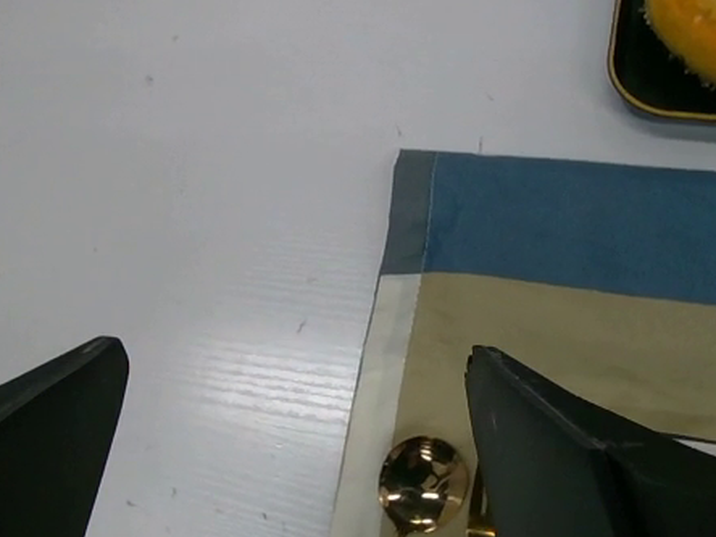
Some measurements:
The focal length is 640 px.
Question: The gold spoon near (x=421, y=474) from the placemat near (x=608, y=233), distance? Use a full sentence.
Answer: The actual distance between the gold spoon near (x=421, y=474) and the placemat near (x=608, y=233) is close to 144 mm.

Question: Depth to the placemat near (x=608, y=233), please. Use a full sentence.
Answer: The camera sees the placemat near (x=608, y=233) at a depth of 309 mm.

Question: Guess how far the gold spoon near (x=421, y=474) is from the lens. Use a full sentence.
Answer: From the lens, the gold spoon near (x=421, y=474) is about 290 mm away.

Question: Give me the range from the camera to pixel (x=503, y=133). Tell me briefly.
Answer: The distance between the lens and pixel (x=503, y=133) is 347 mm.

